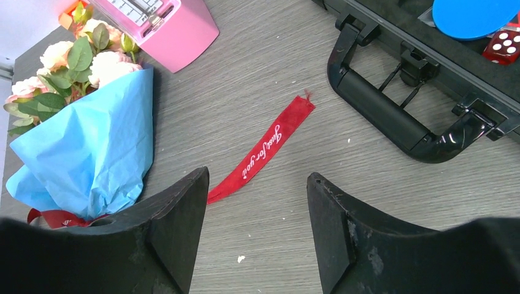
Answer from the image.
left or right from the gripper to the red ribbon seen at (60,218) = left
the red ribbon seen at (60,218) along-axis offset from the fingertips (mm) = 55
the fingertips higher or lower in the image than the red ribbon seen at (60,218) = higher
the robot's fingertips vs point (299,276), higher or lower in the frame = higher
